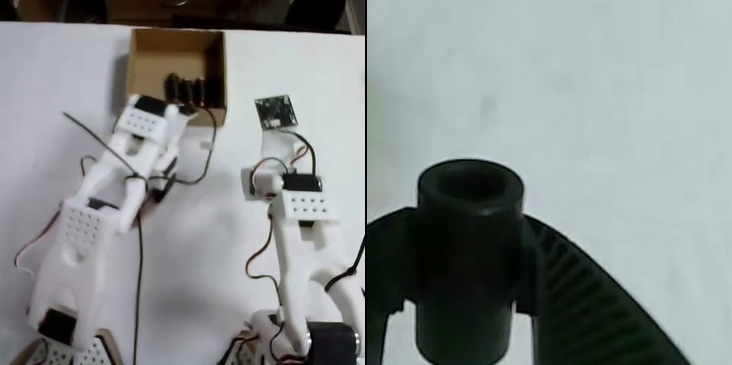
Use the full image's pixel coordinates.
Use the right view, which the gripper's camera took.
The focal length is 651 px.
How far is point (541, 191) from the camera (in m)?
0.180
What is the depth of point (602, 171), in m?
0.181
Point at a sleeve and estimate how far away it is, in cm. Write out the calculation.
Position in the image: (469, 225)
Edges: (414, 265), (523, 267)
Size in the image = √((523 − 414)² + (267 − 265)²) = 109 px
Real size ≈ 2.1 cm
Distance = focal length × real size / size in the image = 651 × 2.1 / 109 = 12.5 cm
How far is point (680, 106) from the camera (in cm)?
18.3
